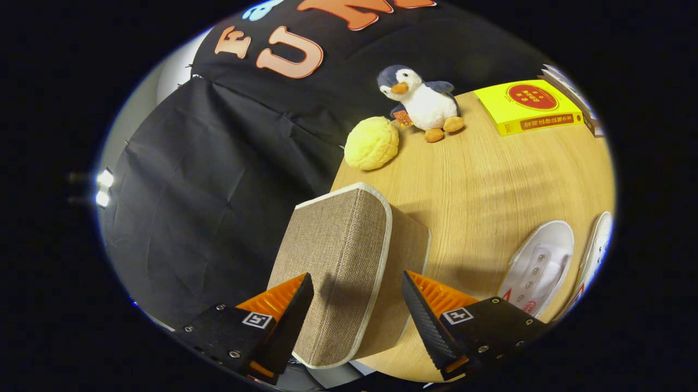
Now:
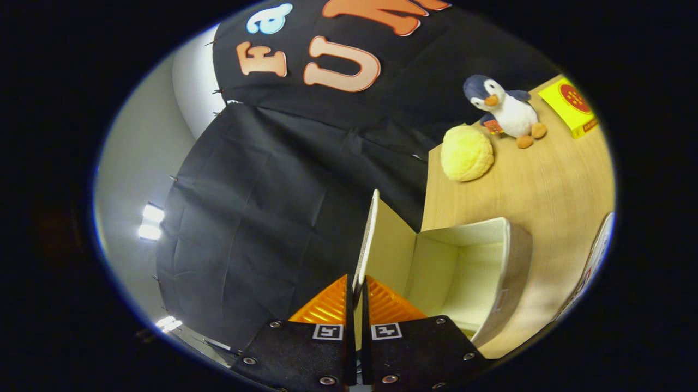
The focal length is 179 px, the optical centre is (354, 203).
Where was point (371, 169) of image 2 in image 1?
[295, 153]
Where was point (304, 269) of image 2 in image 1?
[215, 245]
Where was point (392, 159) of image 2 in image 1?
[317, 146]
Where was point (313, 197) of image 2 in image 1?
[232, 173]
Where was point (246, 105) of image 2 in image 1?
[205, 80]
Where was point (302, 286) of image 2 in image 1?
[213, 261]
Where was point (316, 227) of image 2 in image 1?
[230, 204]
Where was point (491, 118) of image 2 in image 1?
[401, 109]
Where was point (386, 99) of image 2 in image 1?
[323, 88]
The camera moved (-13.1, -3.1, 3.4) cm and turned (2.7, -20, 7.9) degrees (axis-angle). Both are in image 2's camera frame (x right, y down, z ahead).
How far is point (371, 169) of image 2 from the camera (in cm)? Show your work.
In image 1: (295, 153)
Lens distortion: too large to triangulate
Depth by eye ≈ 99.2 cm
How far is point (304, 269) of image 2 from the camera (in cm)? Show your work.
In image 1: (215, 245)
Lens distortion: too large to triangulate
Depth by eye ≈ 81.0 cm
